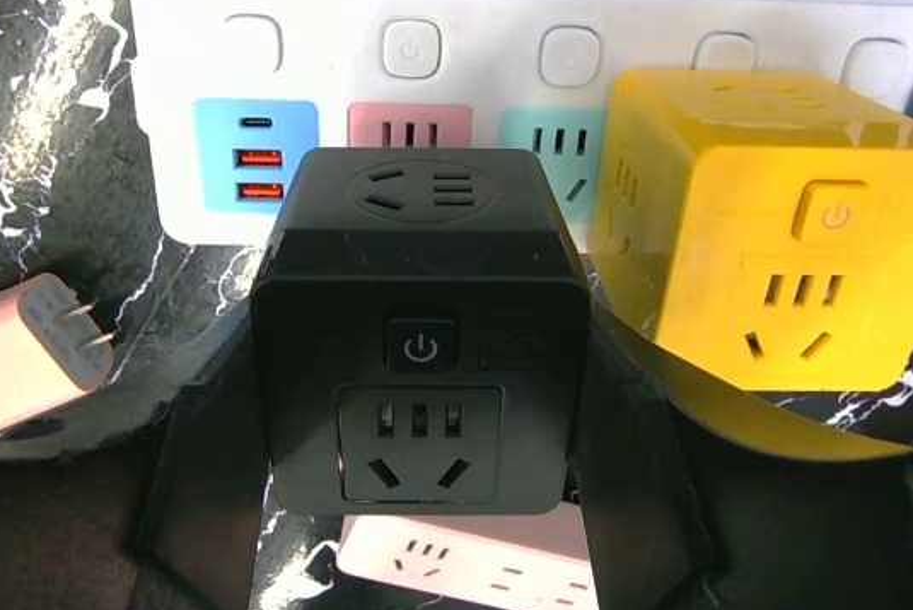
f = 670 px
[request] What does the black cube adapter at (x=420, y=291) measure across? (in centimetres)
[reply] 5.8 centimetres
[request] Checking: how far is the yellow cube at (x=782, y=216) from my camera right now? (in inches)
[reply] 5.2 inches
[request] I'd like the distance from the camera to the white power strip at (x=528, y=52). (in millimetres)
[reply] 177 millimetres
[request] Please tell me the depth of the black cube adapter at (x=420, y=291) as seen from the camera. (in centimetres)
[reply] 11.2 centimetres
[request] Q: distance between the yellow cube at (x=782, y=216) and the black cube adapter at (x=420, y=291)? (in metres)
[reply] 0.075 metres
